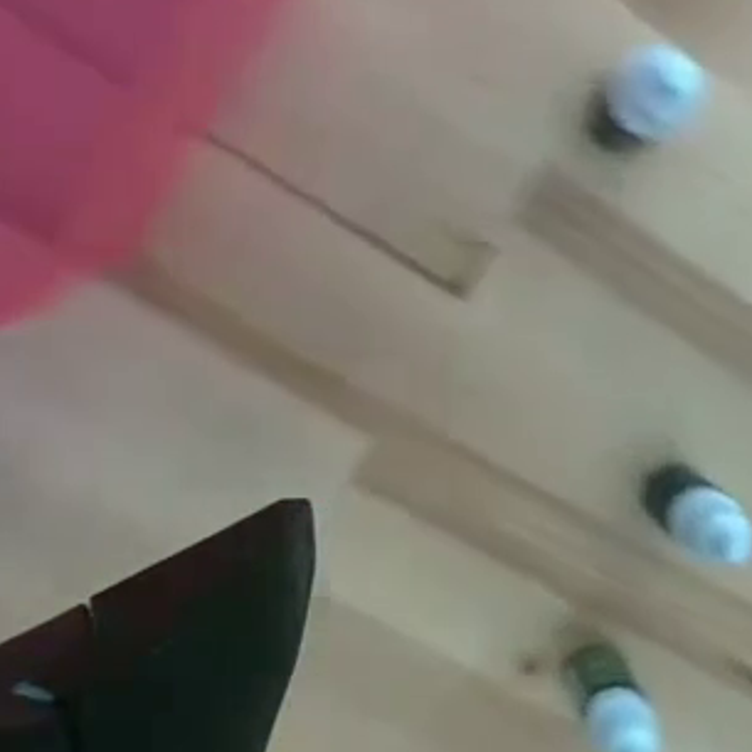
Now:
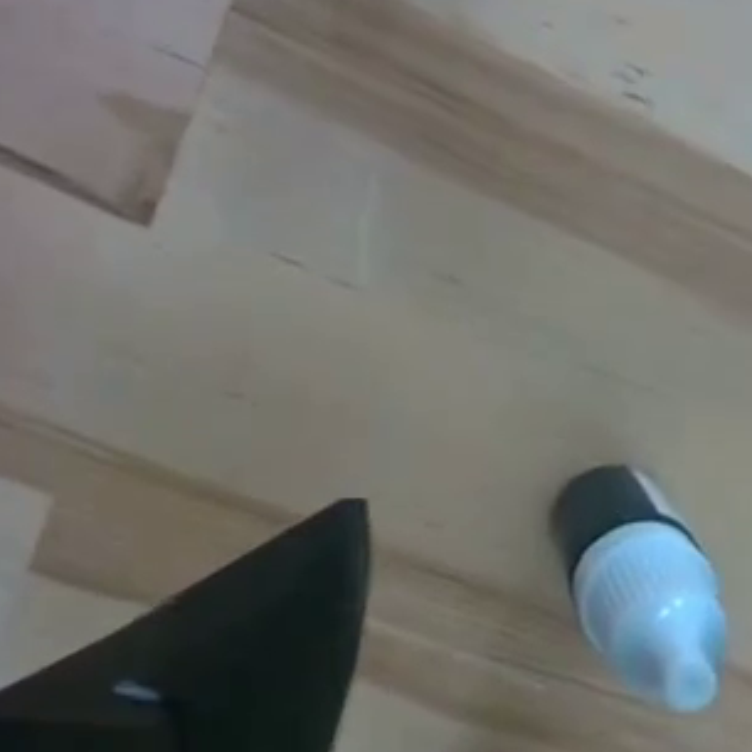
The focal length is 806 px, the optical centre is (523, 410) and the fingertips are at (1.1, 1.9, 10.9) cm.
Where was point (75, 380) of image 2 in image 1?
[403, 377]
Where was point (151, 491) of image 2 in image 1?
[430, 444]
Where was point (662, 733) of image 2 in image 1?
[682, 625]
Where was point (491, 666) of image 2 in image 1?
[590, 571]
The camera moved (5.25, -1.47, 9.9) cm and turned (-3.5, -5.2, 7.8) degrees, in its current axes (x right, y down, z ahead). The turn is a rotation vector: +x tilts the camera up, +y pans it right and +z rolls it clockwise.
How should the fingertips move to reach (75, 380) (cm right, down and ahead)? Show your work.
Same point in image 1: (403, 377)
Lens distortion: small
Without the rotation = (403, 377) rotated by (3.5, 5.2, -7.8) degrees = (470, 340)
Disparity in x = 470 − 75 = 395 px
Pixels from centre = 470 − 523 = -53 px
Depth = (focal length × move right − pixels from centre × move ahead) ÷ disparity = (806 × 5.25 − (-53) × 9.9) ÷ 395 = (4231.5 − (-524.7)) ÷ 395 = 4756.2 ÷ 395 = 12.0 cm
Right of the camera = (x − centre x) × depth ÷ focal length = (75 − 523) × 12.0 ÷ 806 = -6.7 cm
Down from the camera = (y − centre y) × depth ÷ focal length = (380 − 410) × 12.0 ÷ 806 = -0.4 cm
From the fingertips = (right, down, depth) − fingertips = (-6.7, -0.4, 12.0) − (1.1, 1.9, 10.9) = (-7.8, -2.3, 1.1) cm
Between the fingers? no
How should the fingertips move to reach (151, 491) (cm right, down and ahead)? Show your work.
Same point in image 1: (430, 444)
Lens distortion: small
Without the rotation = (430, 444) rotated by (3.5, 5.2, -7.8) degrees = (506, 402)
Disparity in x = 506 − 151 = 355 px
Pixels from centre = 506 − 523 = -17 px
Depth = (focal length × move right − pixels from centre × move ahead) ÷ disparity = (806 × 5.25 − (-17) × 9.9) ÷ 355 = (4231.5 − (-168.3)) ÷ 355 = 4399.8 ÷ 355 = 12.4 cm
Right of the camera = (x − centre x) × depth ÷ focal length = (151 − 523) × 12.4 ÷ 806 = -5.7 cm
Down from the camera = (y − centre y) × depth ÷ focal length = (491 − 410) × 12.4 ÷ 806 = 1.2 cm
From the fingertips = (right, down, depth) − fingertips = (-5.7, 1.2, 12.4) − (1.1, 1.9, 10.9) = (-6.8, -0.7, 1.5) cm
Between the fingers? no
